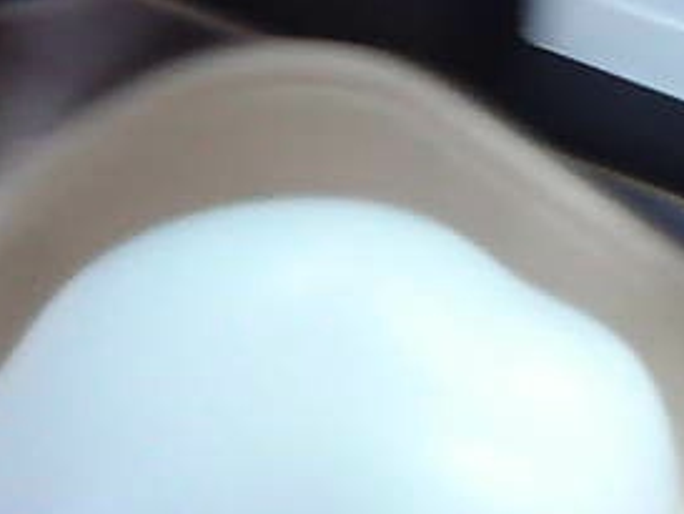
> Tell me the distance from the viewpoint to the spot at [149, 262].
4.5 inches
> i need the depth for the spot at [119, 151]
7.3 inches
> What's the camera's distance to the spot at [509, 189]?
7.0 inches
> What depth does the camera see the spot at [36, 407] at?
4.4 inches
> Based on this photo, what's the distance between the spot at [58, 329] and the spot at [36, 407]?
0.3 inches
